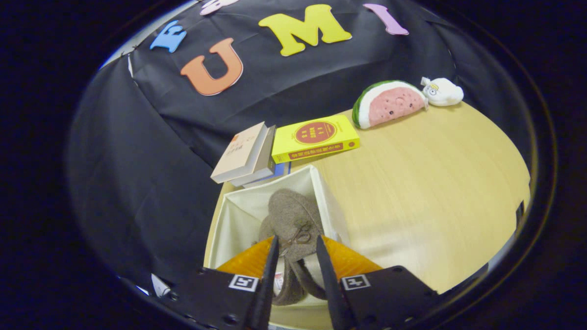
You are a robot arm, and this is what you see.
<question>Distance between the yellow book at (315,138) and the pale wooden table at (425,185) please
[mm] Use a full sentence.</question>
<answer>Going straight from the yellow book at (315,138) to the pale wooden table at (425,185) covers 354 millimeters.</answer>
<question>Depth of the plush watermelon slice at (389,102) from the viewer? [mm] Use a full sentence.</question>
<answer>The range from the camera to the plush watermelon slice at (389,102) is 410 millimeters.</answer>
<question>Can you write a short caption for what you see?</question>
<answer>My gripper reaches toward a grey-brown item in a pale bin on a wooden table, with books and a watermelon plush nearby.</answer>
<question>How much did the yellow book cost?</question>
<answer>I can't tell from the photo what it cost.</answer>
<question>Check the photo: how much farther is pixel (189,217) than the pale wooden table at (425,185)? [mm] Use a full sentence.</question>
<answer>How much farther pixel (189,217) is than the pale wooden table at (425,185) from the camera: 465 millimeters.</answer>
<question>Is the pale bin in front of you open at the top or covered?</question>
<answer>It is open at the top.</answer>
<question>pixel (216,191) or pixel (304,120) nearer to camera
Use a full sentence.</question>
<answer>Looking at pixel (216,191) and pixel (304,120), the camera sits closer to pixel (304,120).</answer>
